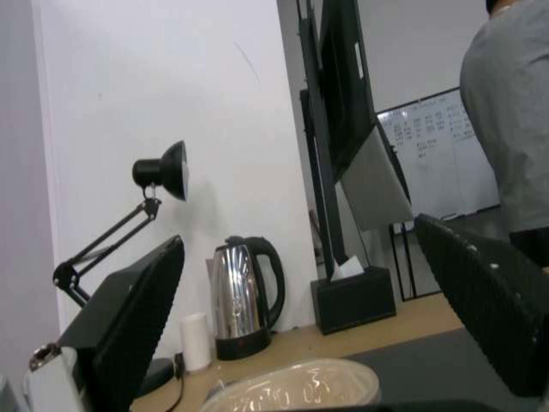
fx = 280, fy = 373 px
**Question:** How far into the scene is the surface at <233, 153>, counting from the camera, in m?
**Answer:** 0.881

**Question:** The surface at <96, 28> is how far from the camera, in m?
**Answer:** 0.924

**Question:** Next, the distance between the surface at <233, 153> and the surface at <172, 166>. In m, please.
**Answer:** 0.237

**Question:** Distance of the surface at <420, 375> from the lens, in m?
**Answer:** 0.435

